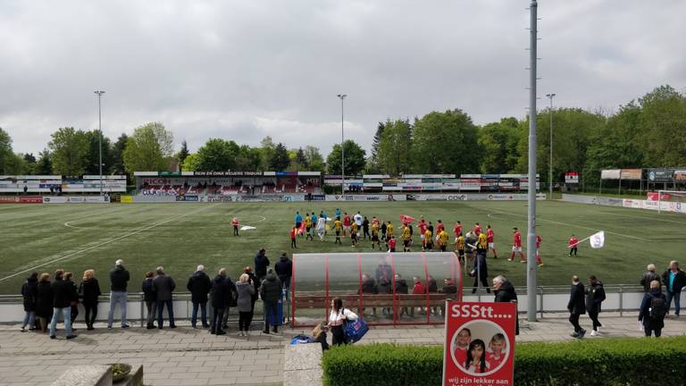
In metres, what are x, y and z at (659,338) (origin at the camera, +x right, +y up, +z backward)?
(5.15, -2.36, -8.08)

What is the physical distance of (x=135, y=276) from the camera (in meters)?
20.1

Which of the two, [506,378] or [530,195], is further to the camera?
[530,195]

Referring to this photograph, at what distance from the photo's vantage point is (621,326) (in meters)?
12.8

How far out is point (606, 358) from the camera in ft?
23.7

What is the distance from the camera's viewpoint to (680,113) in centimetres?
6881

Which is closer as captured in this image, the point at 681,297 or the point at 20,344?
the point at 20,344

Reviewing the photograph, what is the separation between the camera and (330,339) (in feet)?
37.6

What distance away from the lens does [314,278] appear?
13.0 metres

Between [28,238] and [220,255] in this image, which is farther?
[28,238]

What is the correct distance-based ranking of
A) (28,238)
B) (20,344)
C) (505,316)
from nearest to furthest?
(505,316) → (20,344) → (28,238)

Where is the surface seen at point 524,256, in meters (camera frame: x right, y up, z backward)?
(8.91, -3.13, -24.34)

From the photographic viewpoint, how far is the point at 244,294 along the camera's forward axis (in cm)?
1192

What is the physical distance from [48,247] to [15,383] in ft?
70.3

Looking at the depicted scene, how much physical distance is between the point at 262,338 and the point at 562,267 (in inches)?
599

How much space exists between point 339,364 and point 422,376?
3.85 ft

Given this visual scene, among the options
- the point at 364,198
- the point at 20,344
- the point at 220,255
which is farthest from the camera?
the point at 364,198

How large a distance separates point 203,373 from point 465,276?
1313cm

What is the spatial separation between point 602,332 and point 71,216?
1872 inches

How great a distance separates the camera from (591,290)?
1180 cm

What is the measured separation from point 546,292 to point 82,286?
525 inches

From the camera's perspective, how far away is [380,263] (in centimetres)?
1308

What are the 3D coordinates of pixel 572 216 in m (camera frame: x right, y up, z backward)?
(20.99, -2.17, -45.50)
